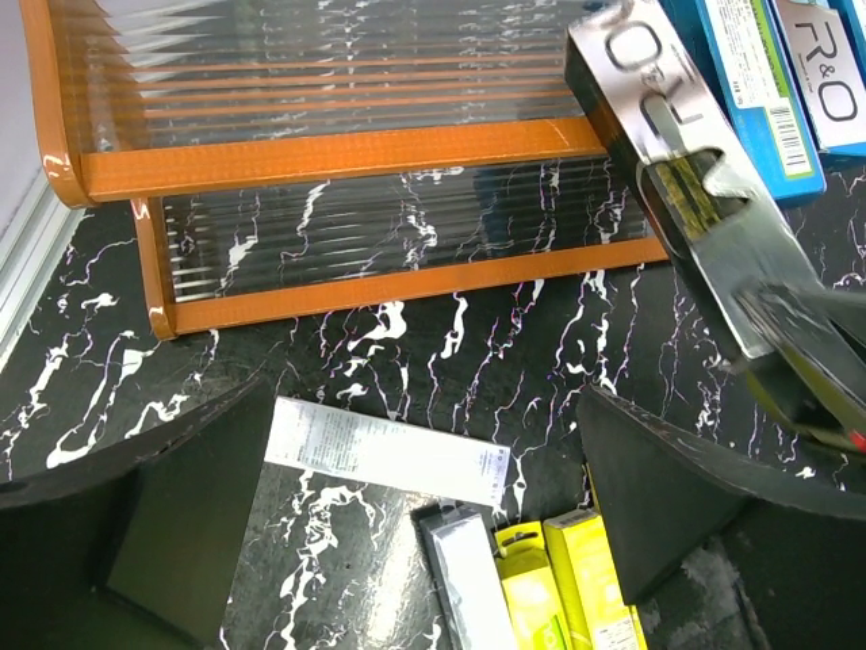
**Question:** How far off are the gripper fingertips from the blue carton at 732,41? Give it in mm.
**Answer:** 274

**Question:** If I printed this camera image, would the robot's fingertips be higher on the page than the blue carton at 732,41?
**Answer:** no

